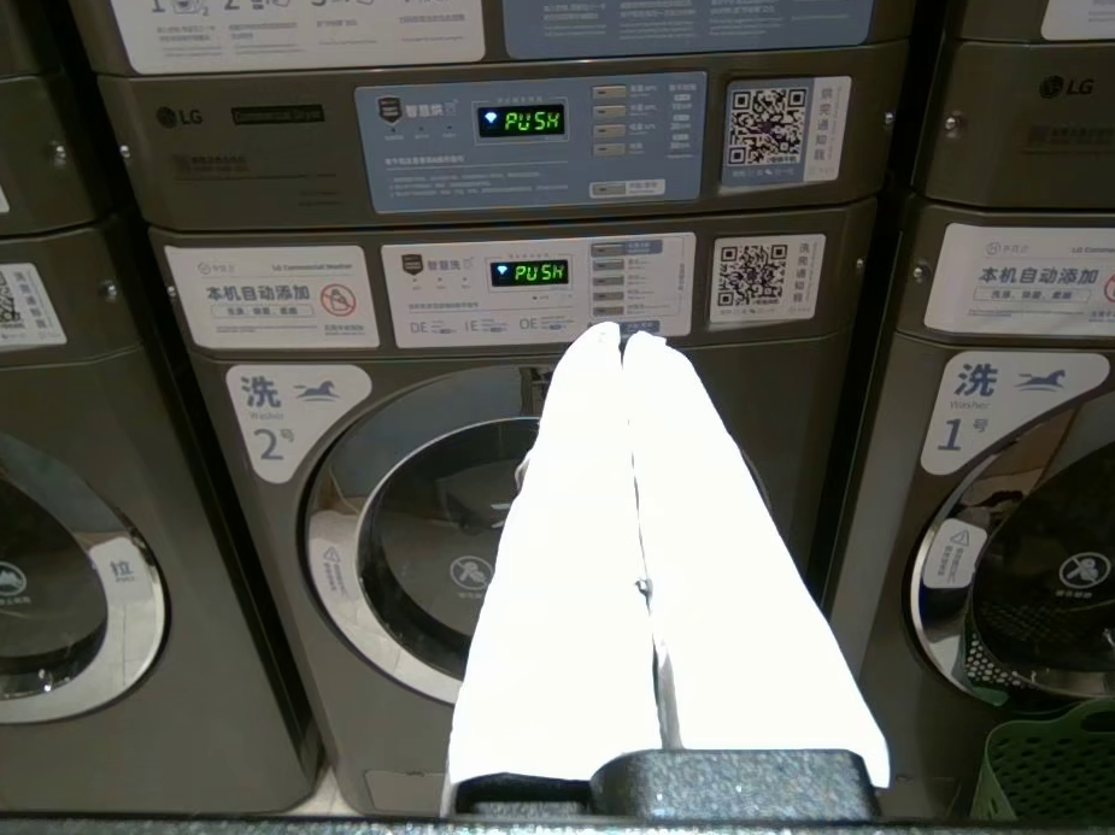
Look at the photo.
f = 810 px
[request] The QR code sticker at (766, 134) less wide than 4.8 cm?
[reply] No
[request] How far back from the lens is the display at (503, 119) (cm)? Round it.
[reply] Estimated at 65 cm.
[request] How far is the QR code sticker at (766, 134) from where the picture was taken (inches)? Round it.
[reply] Its depth is about 26 in.
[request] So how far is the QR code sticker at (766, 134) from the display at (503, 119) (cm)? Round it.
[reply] ~22 cm
